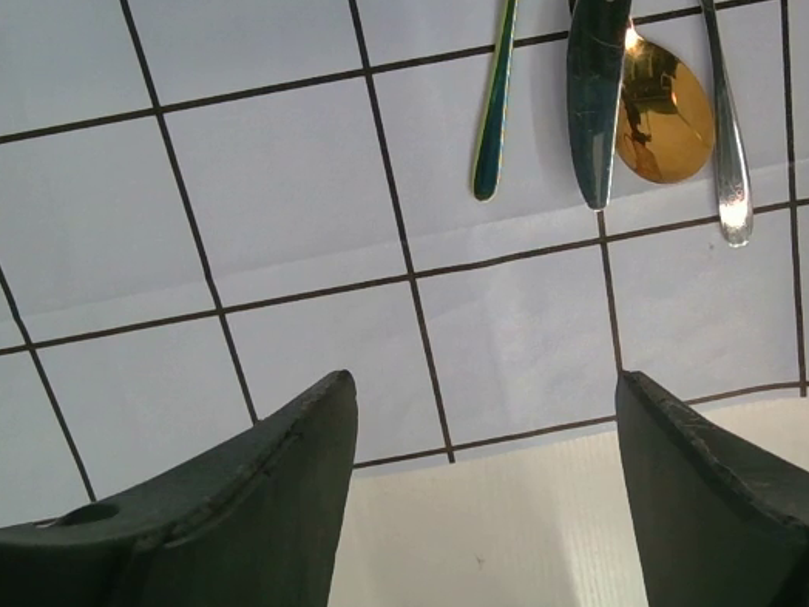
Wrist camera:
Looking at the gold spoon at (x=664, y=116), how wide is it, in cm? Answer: I'd put it at 3.6 cm.
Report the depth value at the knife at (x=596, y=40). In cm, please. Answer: 24.6 cm.
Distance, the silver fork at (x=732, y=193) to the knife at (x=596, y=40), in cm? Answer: That's roughly 8.6 cm.
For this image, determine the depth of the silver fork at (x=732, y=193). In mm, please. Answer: 277 mm, roughly.
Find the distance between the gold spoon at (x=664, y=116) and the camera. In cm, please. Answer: The gold spoon at (x=664, y=116) sits about 24.7 cm away.
